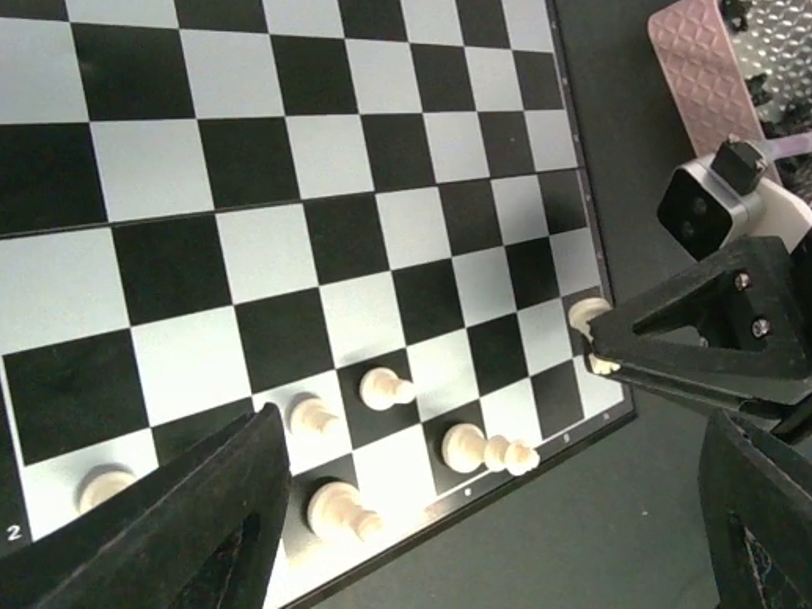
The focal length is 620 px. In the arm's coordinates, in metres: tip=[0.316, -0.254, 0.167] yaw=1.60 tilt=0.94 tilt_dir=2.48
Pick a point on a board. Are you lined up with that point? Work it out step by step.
Board: pixel (286, 160)
Where the gripper would land if it went straight down: (215, 408)
Error right in the picture ≈ 0.016 m
Error up in the picture ≈ 0.089 m
Picture right, in the arm's axes = (cos(yaw), sin(yaw)) = (cos(1.60), sin(1.60)) = (-0.029, 1.000)
Picture up, in the arm's axes = (-sin(yaw), cos(yaw)) = (-1.000, -0.029)
Move = error right × picture right + error up × picture up = 0.016 × (-0.029, 1.000) + 0.089 × (-1.000, -0.029) = (-0.089, 0.013) m
New position = tip + move = (0.316, -0.254) + (-0.089, 0.013) = (0.227, -0.241) m
Length of the move = √((-0.089)² + 0.013²) = 0.090 m
Lined up (within 0.02 m)? 0.090 ≥ 0.02, so no
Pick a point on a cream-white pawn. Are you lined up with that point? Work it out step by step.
Cream-white pawn: pixel (467, 448)
Where the gripper would land if it went straight down: (215, 408)
Error right in the picture ≈ 0.097 m
Error up in the picture ≈ -0.017 m
Picture right, in the arm's axes = (cos(yaw), sin(yaw)) = (cos(1.60), sin(1.60)) = (-0.029, 1.000)
Picture up, in the arm's axes = (-sin(yaw), cos(yaw)) = (-1.000, -0.029)
Move = error right × picture right + error up × picture up = 0.097 × (-0.029, 1.000) + (-0.017) × (-1.000, -0.029) = (0.014, 0.097) m
New position = tip + move = (0.316, -0.254) + (0.014, 0.097) = (0.330, -0.157) m
Length of the move = √(0.014² + 0.097²) = 0.098 m
Lined up (within 0.02 m)? 0.098 ≥ 0.02, so no
